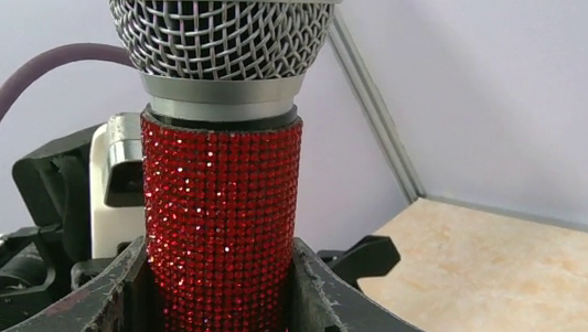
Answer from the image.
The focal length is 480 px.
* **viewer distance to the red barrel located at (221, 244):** 0.11 m
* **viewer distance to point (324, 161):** 0.92 m
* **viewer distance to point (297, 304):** 0.12 m
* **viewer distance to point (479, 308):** 0.63 m
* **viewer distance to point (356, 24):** 0.87 m
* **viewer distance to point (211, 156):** 0.10 m
